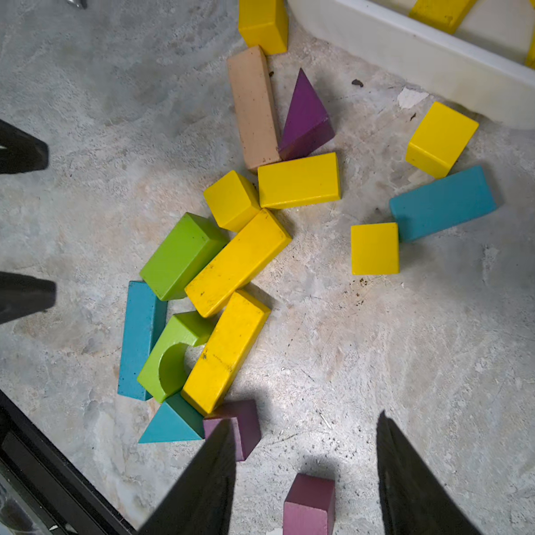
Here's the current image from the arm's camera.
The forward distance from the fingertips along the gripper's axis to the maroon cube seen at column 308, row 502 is 5.0 cm.
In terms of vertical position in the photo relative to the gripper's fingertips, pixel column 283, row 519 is further down.
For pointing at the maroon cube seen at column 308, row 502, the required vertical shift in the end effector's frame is down.
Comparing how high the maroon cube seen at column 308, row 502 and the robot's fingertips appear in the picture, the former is lower.
